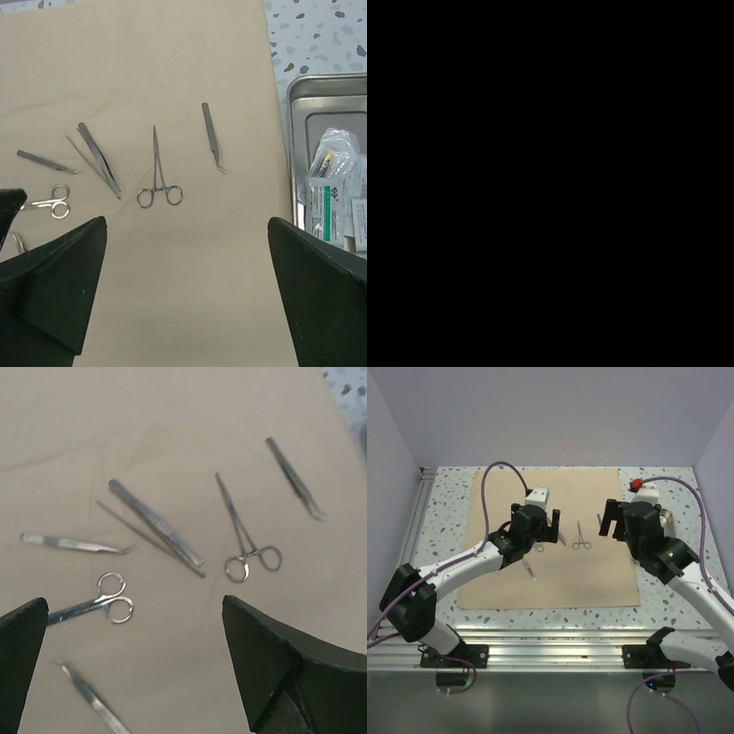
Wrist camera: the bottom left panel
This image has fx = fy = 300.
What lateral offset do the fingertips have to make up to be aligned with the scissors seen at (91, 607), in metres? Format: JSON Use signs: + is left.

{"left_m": 0.051}

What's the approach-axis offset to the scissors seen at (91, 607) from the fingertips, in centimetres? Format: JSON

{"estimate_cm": 7.8}

